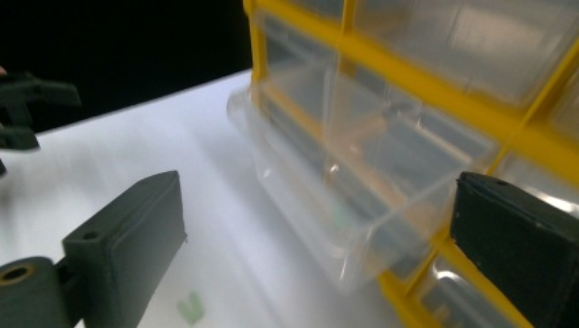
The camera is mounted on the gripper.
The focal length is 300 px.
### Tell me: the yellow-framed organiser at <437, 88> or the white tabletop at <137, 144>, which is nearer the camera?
That would be the yellow-framed organiser.

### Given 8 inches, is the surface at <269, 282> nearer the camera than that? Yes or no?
no

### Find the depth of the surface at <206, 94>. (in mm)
It's roughly 548 millimetres from the lens.

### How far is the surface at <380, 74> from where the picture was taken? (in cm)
18.5 centimetres, roughly.

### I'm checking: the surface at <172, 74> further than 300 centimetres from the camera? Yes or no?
no

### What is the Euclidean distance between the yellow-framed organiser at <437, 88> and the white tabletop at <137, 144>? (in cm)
Estimated: 42.8 centimetres.

